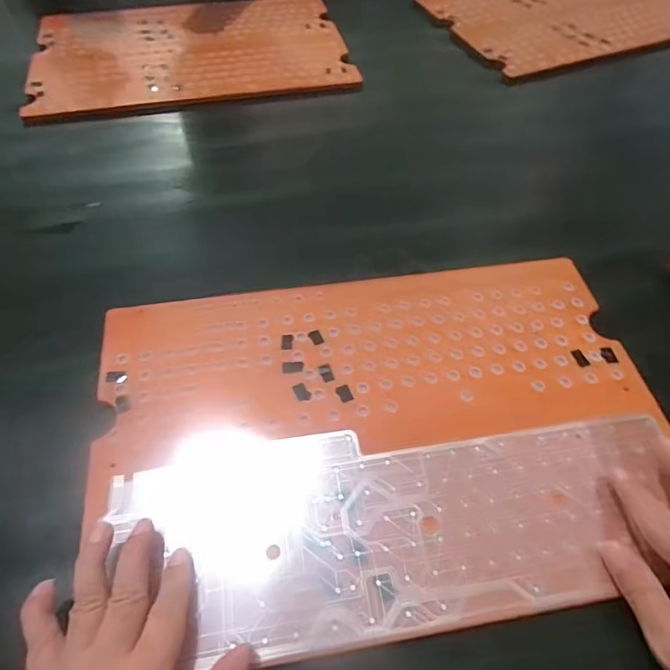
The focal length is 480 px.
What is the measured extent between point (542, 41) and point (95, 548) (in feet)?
2.704

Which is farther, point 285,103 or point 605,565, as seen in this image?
point 285,103

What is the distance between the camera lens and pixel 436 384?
38.4cm

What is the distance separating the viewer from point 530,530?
32.3cm

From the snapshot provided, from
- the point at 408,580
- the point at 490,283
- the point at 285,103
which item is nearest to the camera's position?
the point at 408,580

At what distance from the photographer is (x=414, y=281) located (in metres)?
0.446

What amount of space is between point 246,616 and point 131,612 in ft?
0.221

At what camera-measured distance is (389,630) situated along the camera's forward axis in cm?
28.8

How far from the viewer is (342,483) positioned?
33.6cm

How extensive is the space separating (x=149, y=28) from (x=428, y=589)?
0.800 meters

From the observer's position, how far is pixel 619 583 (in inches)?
11.85

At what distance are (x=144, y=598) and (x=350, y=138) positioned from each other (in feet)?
1.788

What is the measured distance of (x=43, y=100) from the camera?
1.932 feet

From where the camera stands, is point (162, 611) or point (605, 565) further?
point (605, 565)

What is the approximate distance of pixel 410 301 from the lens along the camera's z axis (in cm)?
43.1

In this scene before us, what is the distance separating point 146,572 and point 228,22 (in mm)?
747

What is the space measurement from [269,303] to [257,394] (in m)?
0.090

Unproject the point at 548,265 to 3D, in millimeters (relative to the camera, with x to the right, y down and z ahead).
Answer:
(207, -67, 465)

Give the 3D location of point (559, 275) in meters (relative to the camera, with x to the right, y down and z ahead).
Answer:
(0.213, -0.056, 0.456)

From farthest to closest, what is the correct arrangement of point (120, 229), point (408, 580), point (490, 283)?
point (120, 229) > point (490, 283) > point (408, 580)

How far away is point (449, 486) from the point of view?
0.337m

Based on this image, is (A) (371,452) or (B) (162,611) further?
(A) (371,452)

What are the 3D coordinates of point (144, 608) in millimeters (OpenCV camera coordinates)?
(-107, 154, 267)
